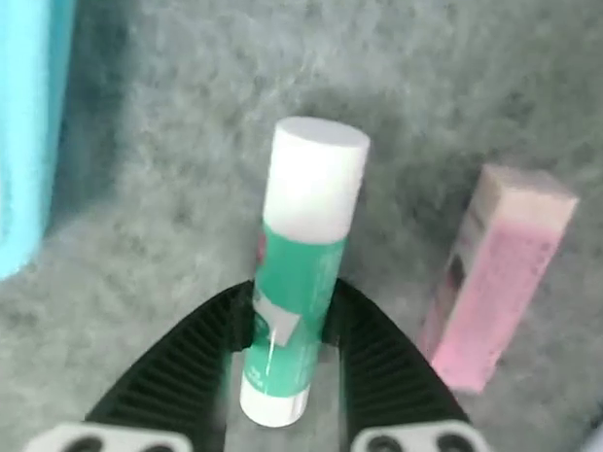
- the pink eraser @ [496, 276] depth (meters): 0.103
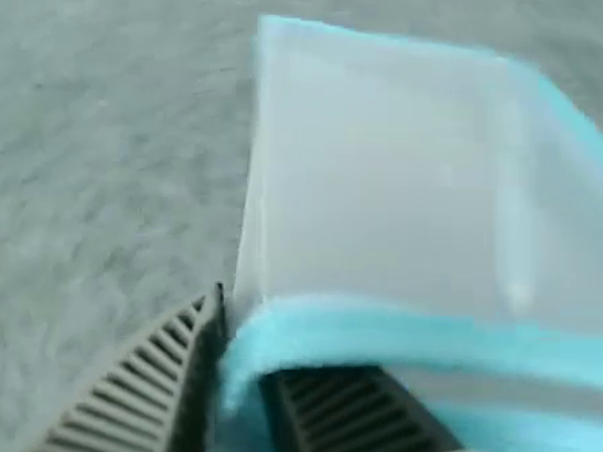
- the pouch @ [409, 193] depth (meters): 0.207
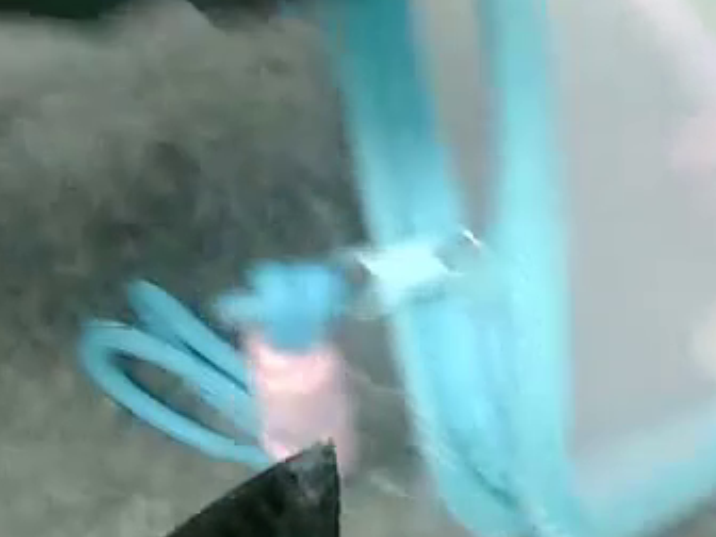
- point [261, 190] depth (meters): 0.247
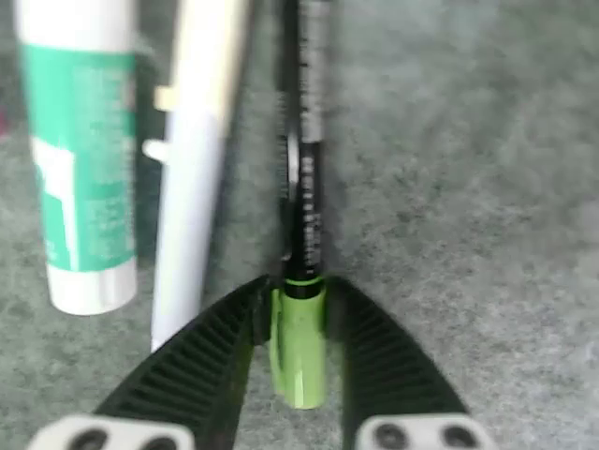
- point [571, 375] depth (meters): 0.135
